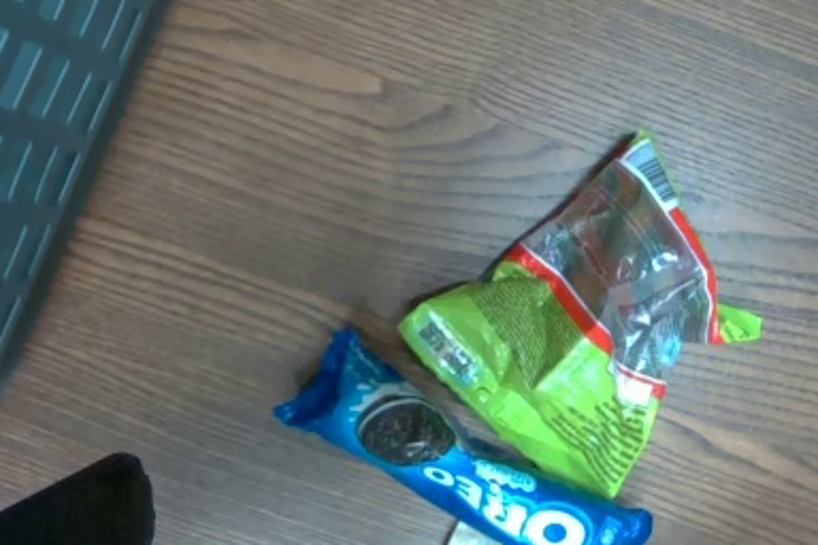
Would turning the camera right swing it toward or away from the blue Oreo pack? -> toward
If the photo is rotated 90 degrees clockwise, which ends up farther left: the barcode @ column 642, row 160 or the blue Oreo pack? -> the blue Oreo pack
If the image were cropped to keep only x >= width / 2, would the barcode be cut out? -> no
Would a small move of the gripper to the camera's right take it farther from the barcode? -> no
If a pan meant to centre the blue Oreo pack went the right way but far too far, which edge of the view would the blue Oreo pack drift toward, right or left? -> left
